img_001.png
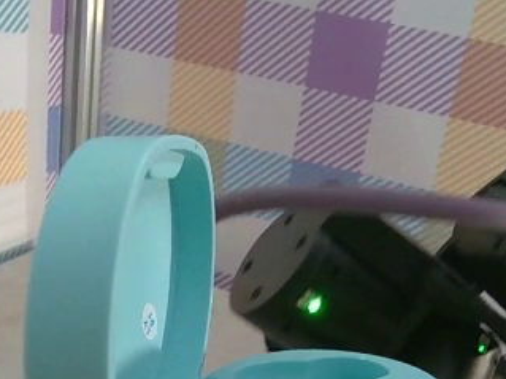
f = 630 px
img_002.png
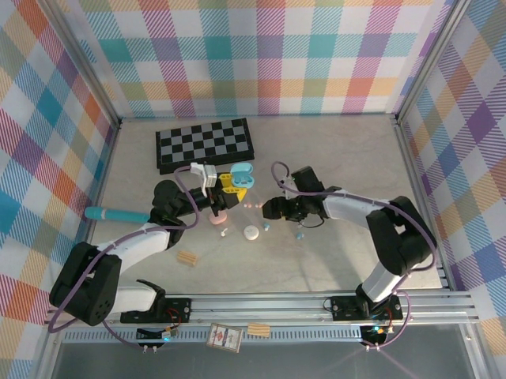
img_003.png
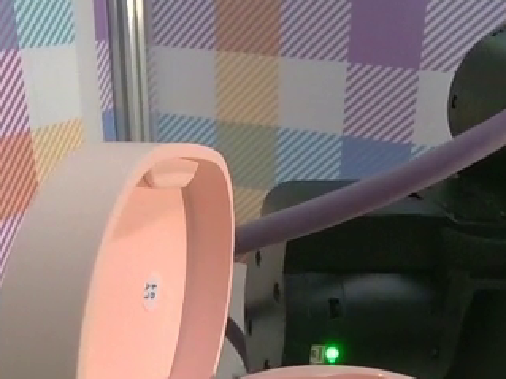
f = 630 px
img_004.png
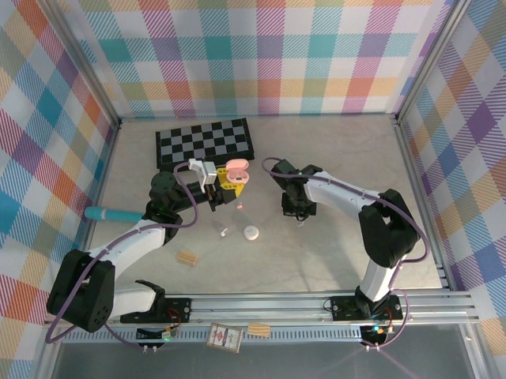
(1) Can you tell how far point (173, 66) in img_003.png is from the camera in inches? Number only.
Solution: 33.8
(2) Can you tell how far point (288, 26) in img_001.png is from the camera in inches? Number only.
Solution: 29.9
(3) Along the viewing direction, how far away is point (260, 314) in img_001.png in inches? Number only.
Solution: 9.2
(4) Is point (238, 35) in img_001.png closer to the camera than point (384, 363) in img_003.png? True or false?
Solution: false
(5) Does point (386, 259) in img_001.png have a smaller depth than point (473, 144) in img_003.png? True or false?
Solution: false
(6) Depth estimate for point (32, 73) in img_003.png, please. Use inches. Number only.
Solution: 29.1
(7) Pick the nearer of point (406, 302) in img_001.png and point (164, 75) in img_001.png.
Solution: point (406, 302) in img_001.png
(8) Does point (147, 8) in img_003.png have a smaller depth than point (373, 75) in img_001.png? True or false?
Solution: false
